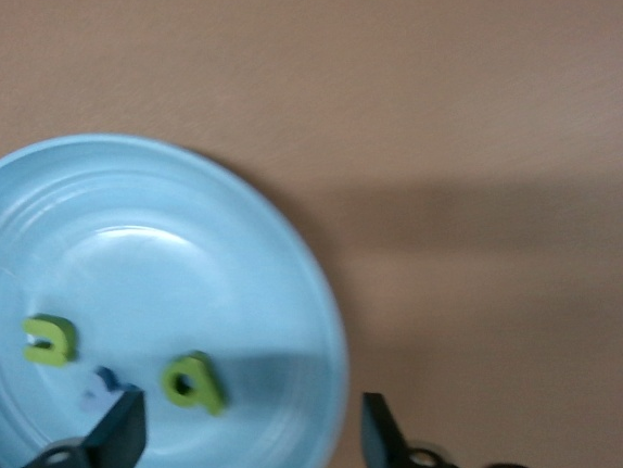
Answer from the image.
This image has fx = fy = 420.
Would shoving the blue plate at (125, 236) leftward bring it closer to the middle of the picture?
No.
If the left half of the photo were blacked out, could you still see the part of the blue plate at (125, 236)?
No.
